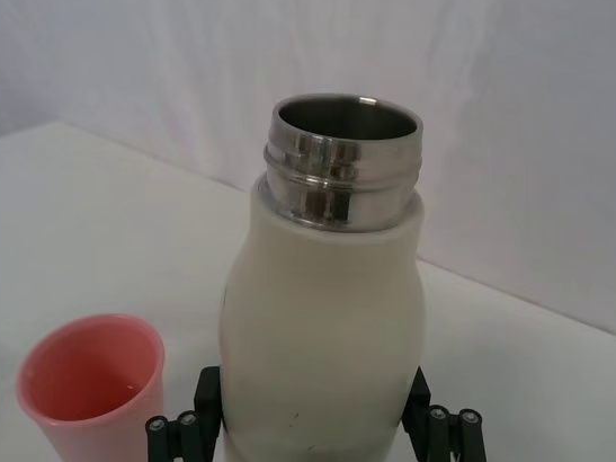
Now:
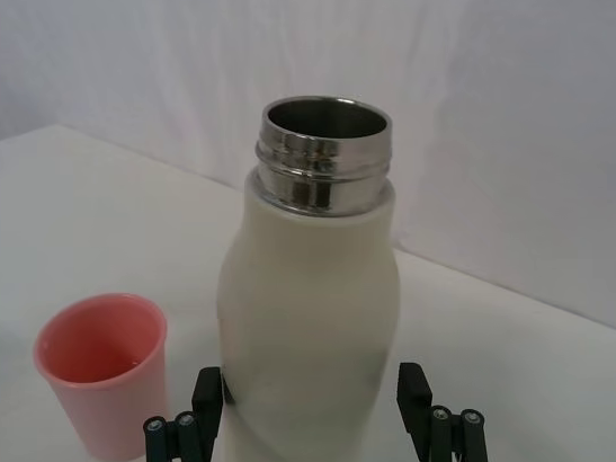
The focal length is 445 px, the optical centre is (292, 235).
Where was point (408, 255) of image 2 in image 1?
[425, 264]
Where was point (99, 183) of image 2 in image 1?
[99, 183]
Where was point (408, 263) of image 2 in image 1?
[423, 272]
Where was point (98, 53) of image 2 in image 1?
[98, 48]
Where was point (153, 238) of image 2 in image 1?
[154, 244]
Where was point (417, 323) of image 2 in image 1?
[434, 340]
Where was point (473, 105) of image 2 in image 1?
[498, 107]
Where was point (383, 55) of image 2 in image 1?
[401, 52]
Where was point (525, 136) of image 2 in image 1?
[555, 141]
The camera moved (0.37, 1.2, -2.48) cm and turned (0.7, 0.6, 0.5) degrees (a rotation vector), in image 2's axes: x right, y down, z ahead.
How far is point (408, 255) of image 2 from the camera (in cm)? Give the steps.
Match in image 1: (425, 264)
Lens distortion: small
Corrected for the turn = (425, 264) rotated by (-0.7, -0.6, -0.5) degrees = (420, 268)
Parallax in y = 268 - 255 = 13 px
Pixels from centre = 268 - 235 = 33 px
Depth = (focal length * move down - pixels from centre * move ahead) / parallax = (445 * 1.2 - 33 * (-2.48)) / 13 = (534 - (-81.84)) / 13 = 615.84 / 13 = 47.4 cm
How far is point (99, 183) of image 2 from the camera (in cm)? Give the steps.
Match in image 1: (99, 183)
Lens distortion: small
Corrected for the turn = (99, 183) rotated by (-0.7, -0.6, -0.5) degrees = (93, 190)
Parallax in y = 190 - 183 = 7 px, too small to triangulate
Depth by eye: about 55.9 cm
